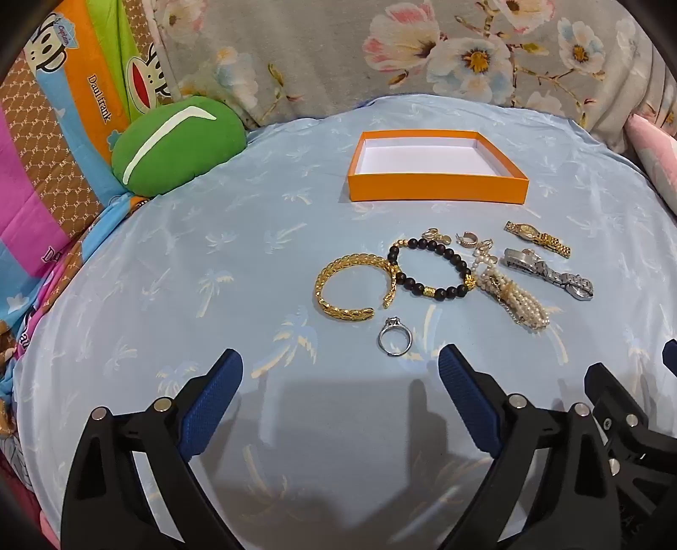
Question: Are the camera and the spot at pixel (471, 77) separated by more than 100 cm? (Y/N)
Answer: N

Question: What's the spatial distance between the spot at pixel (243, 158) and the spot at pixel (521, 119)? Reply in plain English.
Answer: Roughly 62.7 cm.

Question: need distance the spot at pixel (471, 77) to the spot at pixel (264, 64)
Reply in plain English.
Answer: That's roughly 48.7 cm.

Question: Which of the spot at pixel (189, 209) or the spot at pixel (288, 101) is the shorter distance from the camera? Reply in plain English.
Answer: The closer one is the spot at pixel (189, 209).

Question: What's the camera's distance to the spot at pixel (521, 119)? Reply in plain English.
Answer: Its depth is about 39.6 cm.

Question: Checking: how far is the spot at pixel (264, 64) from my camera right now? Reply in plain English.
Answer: Looks like 45.3 cm.

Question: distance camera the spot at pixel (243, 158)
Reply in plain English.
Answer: 48.6 cm from the camera.

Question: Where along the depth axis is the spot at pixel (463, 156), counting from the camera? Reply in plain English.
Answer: Roughly 34.6 cm from the viewpoint.

